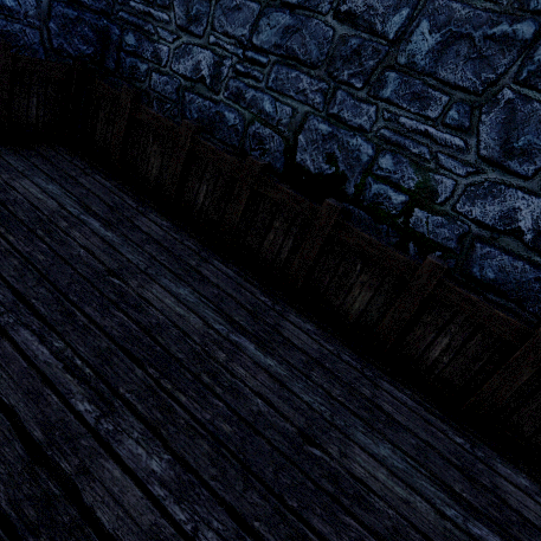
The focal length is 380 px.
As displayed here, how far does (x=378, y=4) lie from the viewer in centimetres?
327

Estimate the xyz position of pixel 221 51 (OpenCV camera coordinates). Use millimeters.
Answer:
(-541, -2389, 4068)

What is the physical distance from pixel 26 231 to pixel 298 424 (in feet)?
8.97

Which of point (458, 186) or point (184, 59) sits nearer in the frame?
point (458, 186)

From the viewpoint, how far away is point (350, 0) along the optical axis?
3.36 m

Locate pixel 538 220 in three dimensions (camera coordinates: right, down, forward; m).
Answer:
(2.10, -0.40, 3.13)

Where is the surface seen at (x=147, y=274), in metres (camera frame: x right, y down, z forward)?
(-1.12, 0.03, 3.35)

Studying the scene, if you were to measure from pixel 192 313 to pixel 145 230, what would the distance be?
1332 millimetres

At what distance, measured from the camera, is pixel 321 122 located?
3747 millimetres

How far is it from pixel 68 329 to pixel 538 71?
3.83 metres

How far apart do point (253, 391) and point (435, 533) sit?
136 centimetres

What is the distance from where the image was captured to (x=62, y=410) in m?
2.00

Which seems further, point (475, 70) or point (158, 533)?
point (475, 70)

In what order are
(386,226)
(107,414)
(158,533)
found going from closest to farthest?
(158,533), (107,414), (386,226)

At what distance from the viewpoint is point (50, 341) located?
233 centimetres

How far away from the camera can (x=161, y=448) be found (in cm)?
207

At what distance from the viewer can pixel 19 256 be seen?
9.36 ft

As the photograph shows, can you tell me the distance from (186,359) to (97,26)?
4324 mm

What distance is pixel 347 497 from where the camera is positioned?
2.30m

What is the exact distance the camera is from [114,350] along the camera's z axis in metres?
2.48

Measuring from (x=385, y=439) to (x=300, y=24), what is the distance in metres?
3.71

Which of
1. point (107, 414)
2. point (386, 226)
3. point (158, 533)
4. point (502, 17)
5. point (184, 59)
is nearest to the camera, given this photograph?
point (158, 533)

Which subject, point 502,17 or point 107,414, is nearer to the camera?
point 107,414
